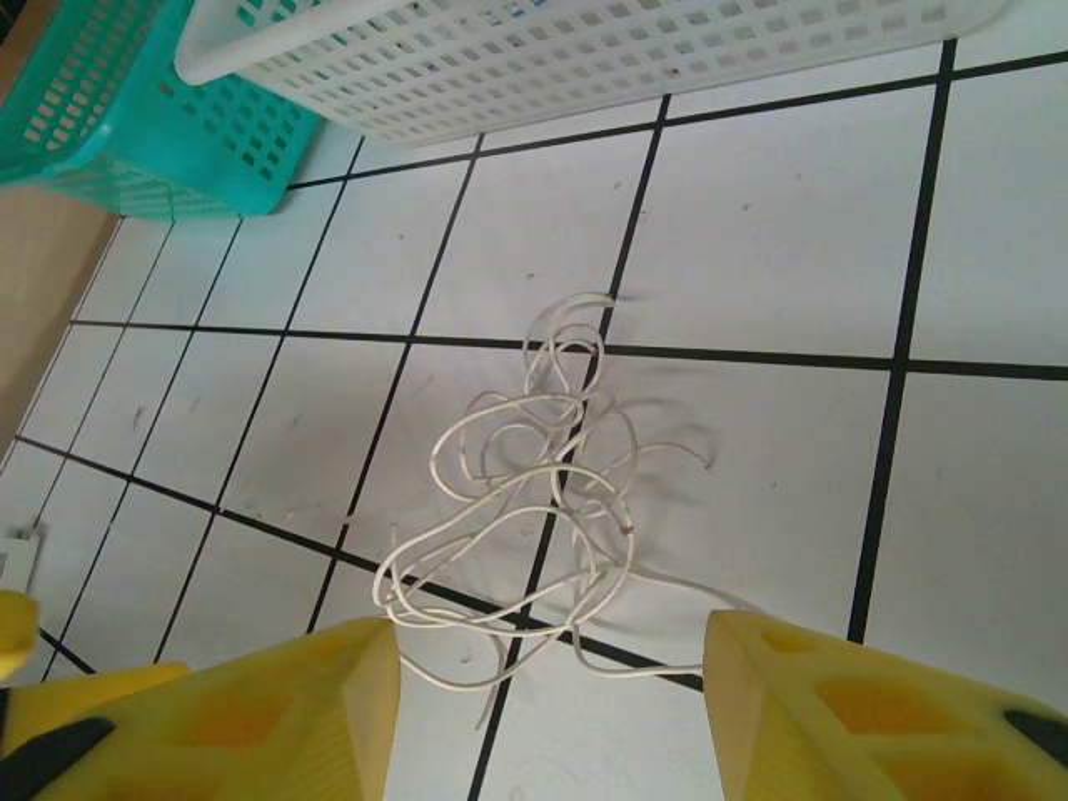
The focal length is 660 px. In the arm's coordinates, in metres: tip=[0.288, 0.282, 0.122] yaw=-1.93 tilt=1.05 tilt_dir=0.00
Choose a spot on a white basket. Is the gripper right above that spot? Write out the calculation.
White basket: at (551, 67)
Where the gripper would land: (763, 694)
Offset right in the image ≈ -0.027 m
Offset up in the image ≈ 0.217 m
Image right, in the arm's axes = (cos(yaw), sin(yaw)) = (cos(-1.93), sin(-1.93)) = (-0.352, -0.936)
Image up, in the arm's axes = (-sin(yaw), cos(yaw)) = (0.936, -0.352)
Move = offset right · image right + offset up · image up = -0.027 · (-0.352, -0.936) + 0.217 · (0.936, -0.352) = (0.213, -0.051) m
Goal = tip + move = (0.288, 0.282) + (0.213, -0.051) = (0.501, 0.231) m
Distance to move = √(0.213² + (-0.051)²) = 0.219 m
Lined up (within 0.02 m)? 0.219 ≥ 0.02, so no
